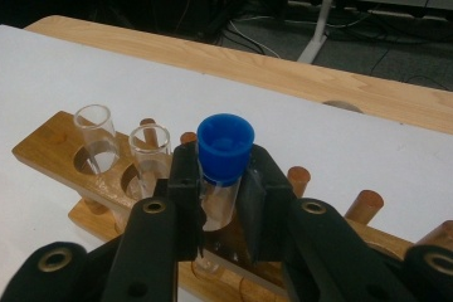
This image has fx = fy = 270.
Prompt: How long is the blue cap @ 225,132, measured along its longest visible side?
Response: 2.1 cm

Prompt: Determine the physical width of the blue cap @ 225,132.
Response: 1.3 cm

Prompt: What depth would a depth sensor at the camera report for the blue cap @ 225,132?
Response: 7.7 cm

